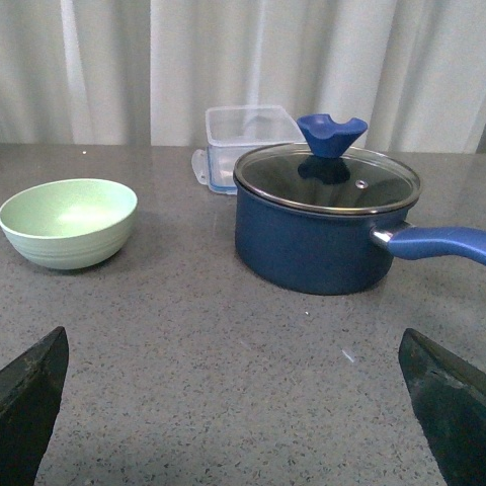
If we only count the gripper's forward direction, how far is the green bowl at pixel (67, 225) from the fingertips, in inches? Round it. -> roughly 13 in
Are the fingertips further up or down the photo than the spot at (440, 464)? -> up
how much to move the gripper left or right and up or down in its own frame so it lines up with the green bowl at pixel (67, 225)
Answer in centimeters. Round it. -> 15 cm left, 13 cm down
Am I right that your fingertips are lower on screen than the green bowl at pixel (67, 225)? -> yes
